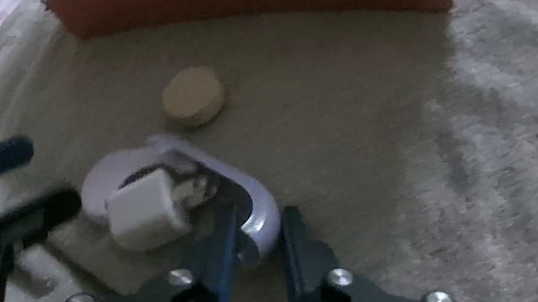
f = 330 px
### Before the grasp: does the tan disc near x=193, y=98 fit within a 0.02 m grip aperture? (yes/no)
no

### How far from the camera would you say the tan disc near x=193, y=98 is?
Close to 0.154 m.

